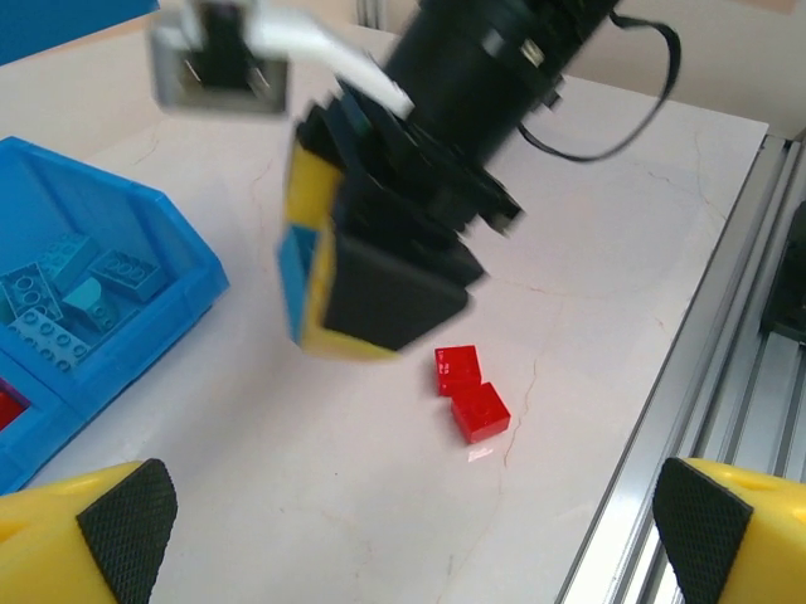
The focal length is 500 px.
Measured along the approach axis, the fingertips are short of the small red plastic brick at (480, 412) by 20.9 cm.
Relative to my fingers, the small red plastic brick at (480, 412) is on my right.
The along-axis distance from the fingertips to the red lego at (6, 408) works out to 21.9 cm.
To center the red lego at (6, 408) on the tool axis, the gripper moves 29.4 cm to the left and 15.5 cm down.
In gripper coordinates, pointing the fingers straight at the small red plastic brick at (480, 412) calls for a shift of 5.0 cm to the right and 14.7 cm down.
